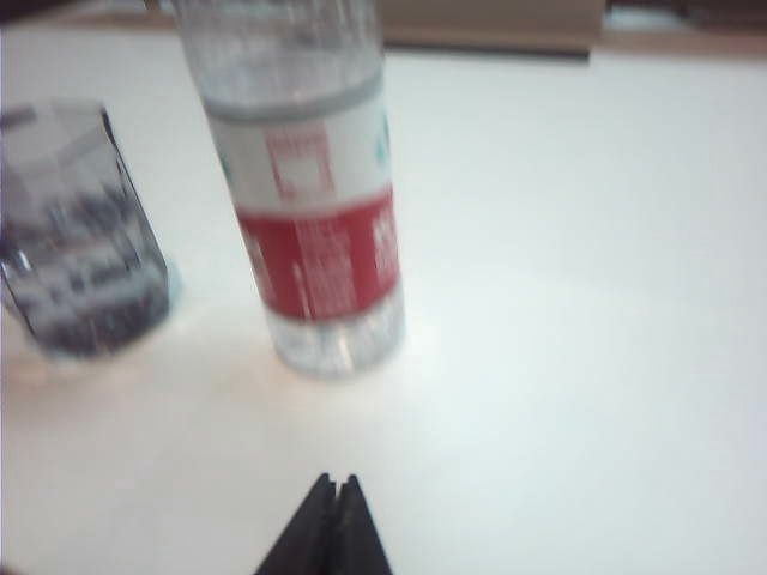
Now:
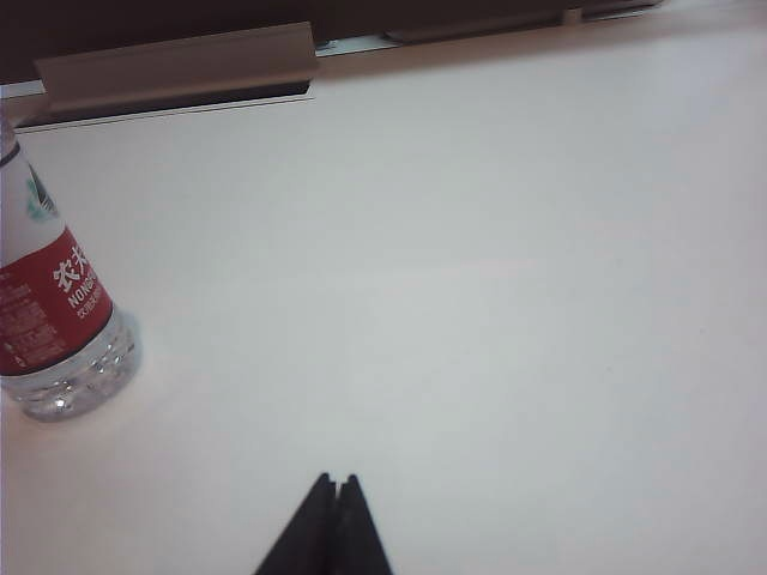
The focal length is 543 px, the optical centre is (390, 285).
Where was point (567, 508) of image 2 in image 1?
out of view
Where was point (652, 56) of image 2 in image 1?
out of view
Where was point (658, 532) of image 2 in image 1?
out of view
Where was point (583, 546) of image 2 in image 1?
out of view
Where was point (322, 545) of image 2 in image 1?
on the gripper
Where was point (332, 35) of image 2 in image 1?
out of view
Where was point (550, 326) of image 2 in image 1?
out of view
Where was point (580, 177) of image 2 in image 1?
out of view
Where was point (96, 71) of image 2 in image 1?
out of view
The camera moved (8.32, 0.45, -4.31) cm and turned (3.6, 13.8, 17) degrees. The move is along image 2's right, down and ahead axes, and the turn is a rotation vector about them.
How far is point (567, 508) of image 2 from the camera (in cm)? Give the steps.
Same point in image 1: out of view, so can't triangulate
Depth ~ 20.2 cm
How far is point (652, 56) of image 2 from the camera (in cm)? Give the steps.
Same point in image 1: out of view, so can't triangulate
Depth ~ 55.1 cm
